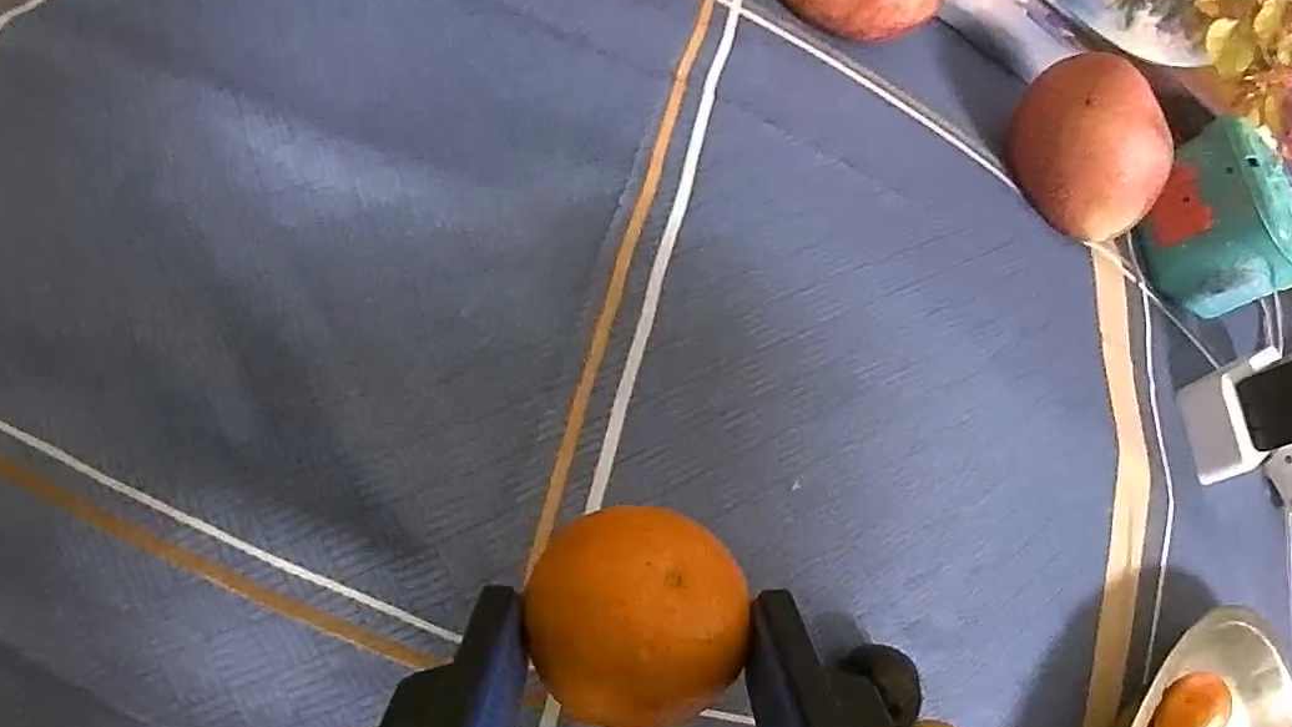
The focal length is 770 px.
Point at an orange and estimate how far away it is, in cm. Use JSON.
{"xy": [637, 606], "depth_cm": 10.7}
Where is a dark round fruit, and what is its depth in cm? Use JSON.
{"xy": [879, 657], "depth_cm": 17.5}
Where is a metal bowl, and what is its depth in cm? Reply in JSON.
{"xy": [1234, 646], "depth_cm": 23.7}
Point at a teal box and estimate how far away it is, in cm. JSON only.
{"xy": [1226, 235], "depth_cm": 27.8}
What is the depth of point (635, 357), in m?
0.189
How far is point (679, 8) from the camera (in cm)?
23.3
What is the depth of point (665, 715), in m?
0.111
